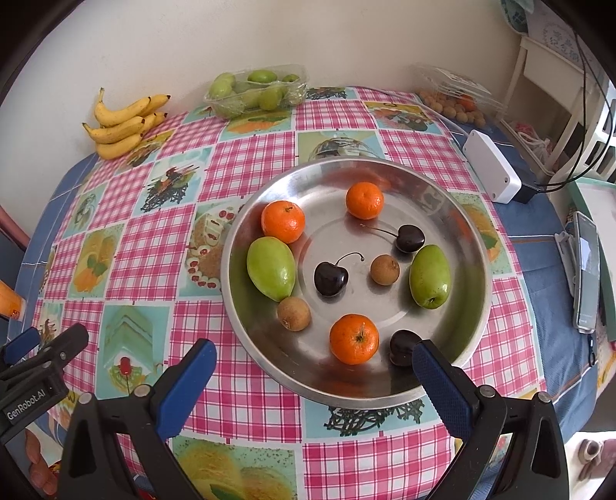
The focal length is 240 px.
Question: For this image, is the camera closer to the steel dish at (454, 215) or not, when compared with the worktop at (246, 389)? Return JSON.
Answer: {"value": false}

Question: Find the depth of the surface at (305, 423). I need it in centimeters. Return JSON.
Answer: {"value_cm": 15.7}

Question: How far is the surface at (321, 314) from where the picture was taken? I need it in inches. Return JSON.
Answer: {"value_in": 7.7}

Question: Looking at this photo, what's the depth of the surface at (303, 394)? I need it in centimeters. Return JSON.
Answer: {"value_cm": 14.0}

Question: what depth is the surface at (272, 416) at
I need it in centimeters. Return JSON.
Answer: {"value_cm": 16.0}

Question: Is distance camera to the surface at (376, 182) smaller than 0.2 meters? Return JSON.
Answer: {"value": false}

